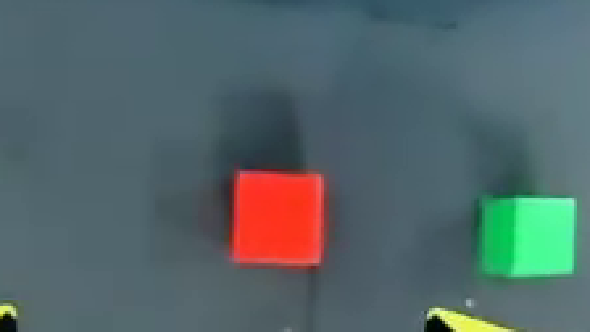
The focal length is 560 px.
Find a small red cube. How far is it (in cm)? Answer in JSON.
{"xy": [277, 206], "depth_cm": 18.4}
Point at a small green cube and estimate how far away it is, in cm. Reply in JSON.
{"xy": [528, 233], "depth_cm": 18.3}
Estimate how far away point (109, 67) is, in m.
0.22
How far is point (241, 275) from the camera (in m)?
0.21
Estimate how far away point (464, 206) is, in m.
0.21
